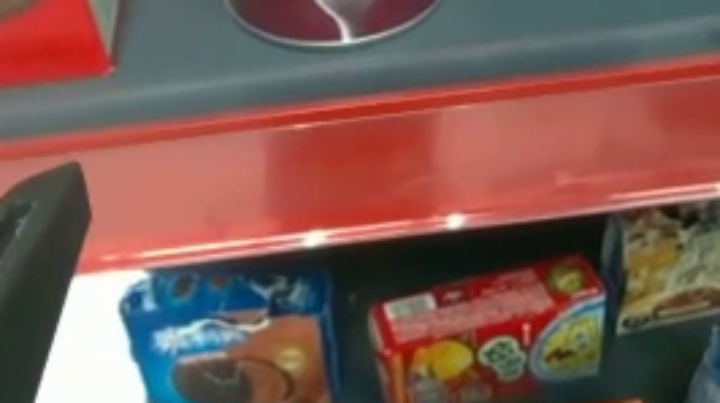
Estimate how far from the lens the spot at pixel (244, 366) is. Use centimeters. About 54.8 cm
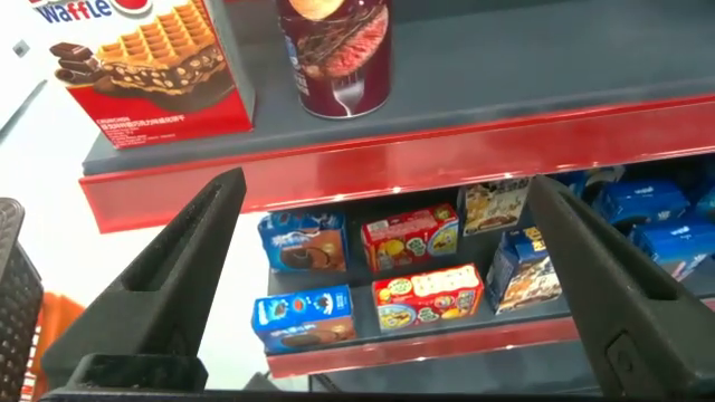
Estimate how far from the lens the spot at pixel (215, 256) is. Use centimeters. About 10.2 cm
